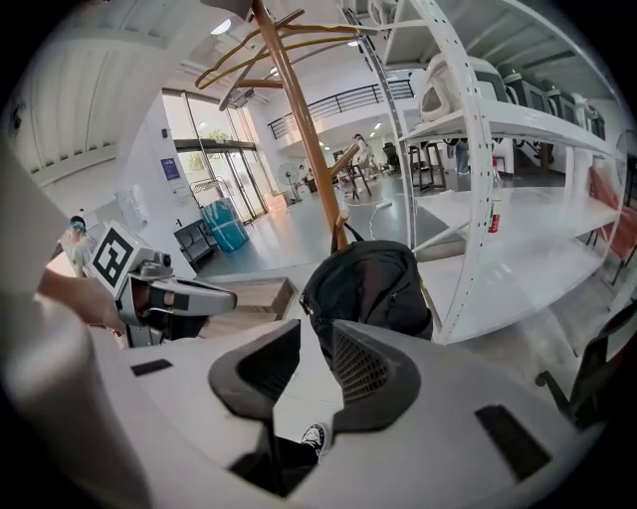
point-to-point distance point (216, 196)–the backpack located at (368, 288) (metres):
4.40
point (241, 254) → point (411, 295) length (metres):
2.29
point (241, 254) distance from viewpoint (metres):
2.12
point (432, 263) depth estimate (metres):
0.94
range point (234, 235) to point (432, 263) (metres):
2.86
